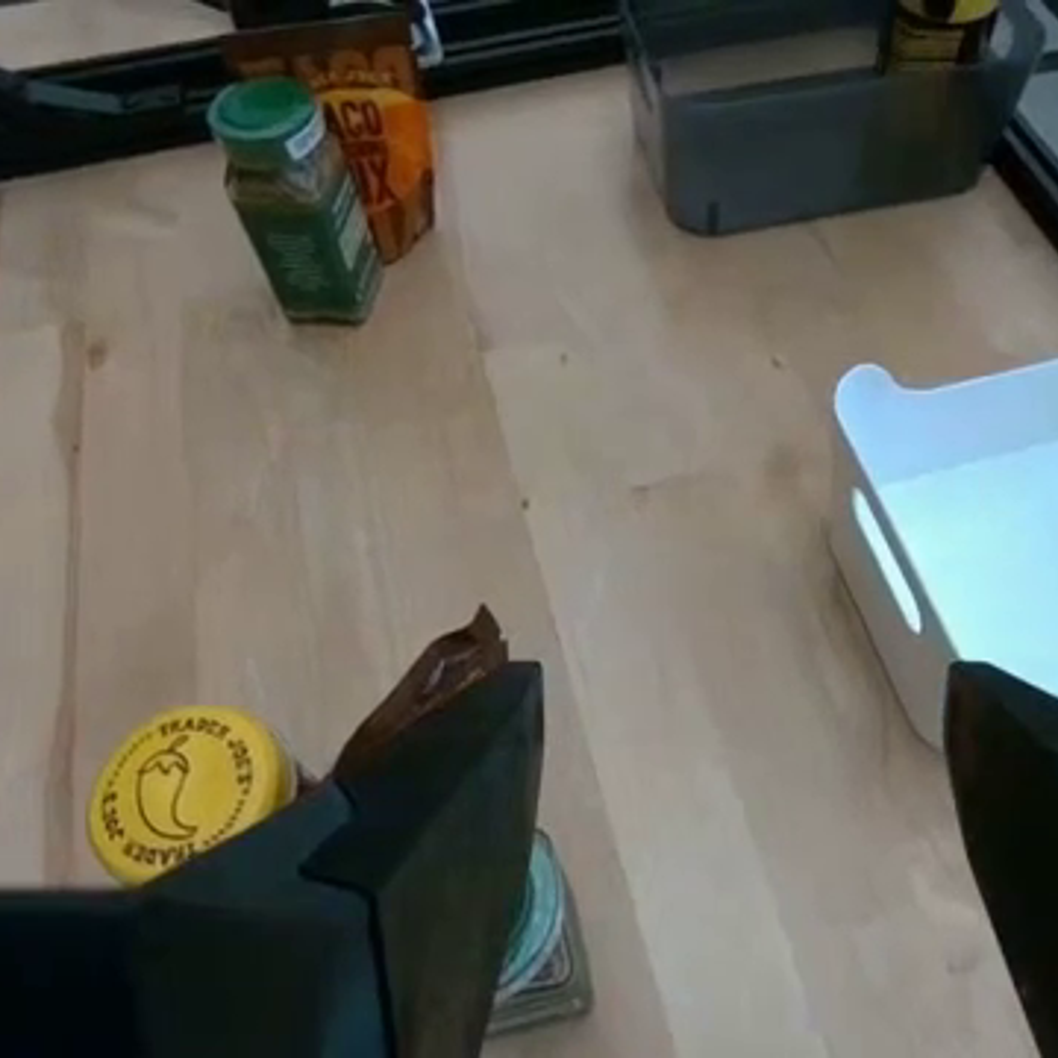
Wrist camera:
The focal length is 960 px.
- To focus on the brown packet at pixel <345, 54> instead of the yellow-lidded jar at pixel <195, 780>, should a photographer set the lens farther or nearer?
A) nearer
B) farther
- B
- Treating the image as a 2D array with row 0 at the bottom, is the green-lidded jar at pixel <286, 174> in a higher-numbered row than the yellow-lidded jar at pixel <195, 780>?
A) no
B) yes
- B
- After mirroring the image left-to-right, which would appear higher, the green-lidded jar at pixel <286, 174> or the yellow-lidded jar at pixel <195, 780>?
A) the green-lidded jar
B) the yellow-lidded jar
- A
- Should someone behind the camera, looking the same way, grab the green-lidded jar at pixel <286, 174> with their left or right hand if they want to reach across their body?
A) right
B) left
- A
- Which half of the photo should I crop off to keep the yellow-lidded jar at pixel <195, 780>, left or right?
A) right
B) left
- A
